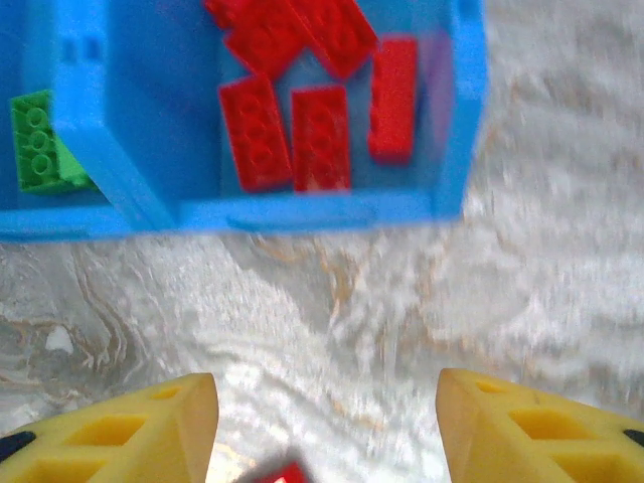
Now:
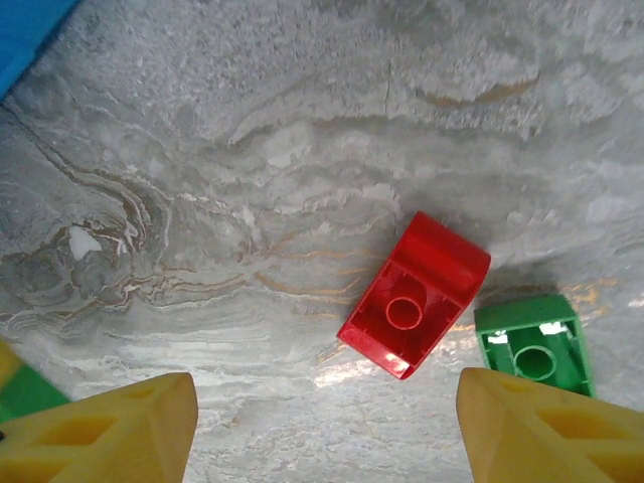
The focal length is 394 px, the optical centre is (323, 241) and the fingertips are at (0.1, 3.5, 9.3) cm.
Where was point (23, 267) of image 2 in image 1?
out of view
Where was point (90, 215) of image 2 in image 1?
[80, 327]
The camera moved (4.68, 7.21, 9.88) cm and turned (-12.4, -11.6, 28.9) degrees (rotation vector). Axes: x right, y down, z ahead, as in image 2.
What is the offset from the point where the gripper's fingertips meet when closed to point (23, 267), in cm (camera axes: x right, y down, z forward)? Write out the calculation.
In image 1: out of view, so can't triangulate
Depth by eye ≈ 23.2 cm
Right of the camera ≈ -17.9 cm
Down from the camera ≈ 1.5 cm
From the fingertips = (right, down, depth) - fingertips = (-17.9, 1.5, 23.2) - (0.1, 3.5, 9.3) = (-18.0, -2.0, 13.9) cm
Between the fingers? no
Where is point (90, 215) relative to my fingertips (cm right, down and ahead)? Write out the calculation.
In image 1: (80, 327)
Lens distortion: small
Without the rotation = (80, 327) rotated by (12.4, 11.6, -28.9) degrees = (226, 314)
Disparity in x = 226 - 90 = 136 px
Pixels from centre = 226 - 323 = -97 px
Depth = (focal length × move right - pixels from centre × move ahead) / disparity = (394 × 4.68 - (-97) × 9.88) / 136 = (1843.92 - (-958.36)) / 136 = 2802.28 / 136 = 20.6 cm
Right of the camera = (x - centre x) × depth / focal length = (90 - 323) × 20.6 / 394 = -12.2 cm
Down from the camera = (y - centre y) × depth / focal length = (215 - 241) × 20.6 / 394 = -1.4 cm
From the fingertips = (right, down, depth) - fingertips = (-12.2, -1.4, 20.6) - (0.1, 3.5, 9.3) = (-12.3, -4.9, 11.3) cm
Between the fingers? no
